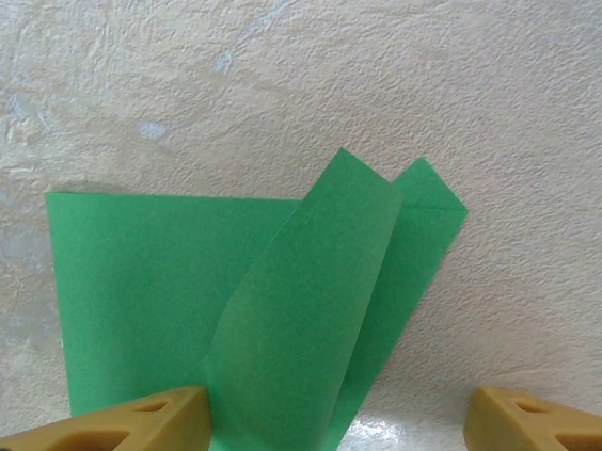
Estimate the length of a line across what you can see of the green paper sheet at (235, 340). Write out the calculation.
True span ≈ 7.5 cm
Endpoints: (66, 360), (407, 320)
Span in pixels = √((407 − 66)² + (360 − 320)²) = 343 px
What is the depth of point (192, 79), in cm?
7.9
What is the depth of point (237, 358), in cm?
8.7
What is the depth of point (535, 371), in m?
0.089
